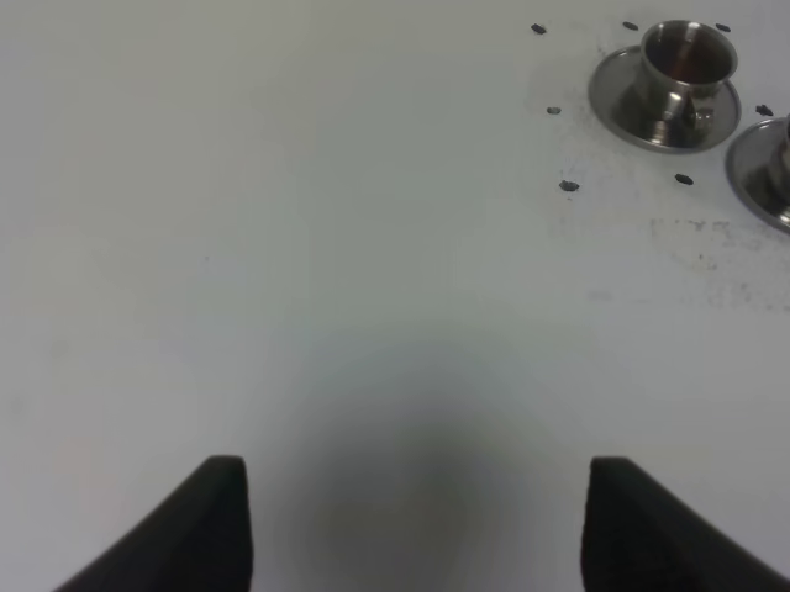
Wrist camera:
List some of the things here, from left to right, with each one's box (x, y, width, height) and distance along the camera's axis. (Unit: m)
- metal saucer: [589, 46, 152, 108], 0.471 m
- metal cup: [634, 21, 103, 112], 0.458 m
- metal saucer: [726, 118, 64, 115], 0.451 m

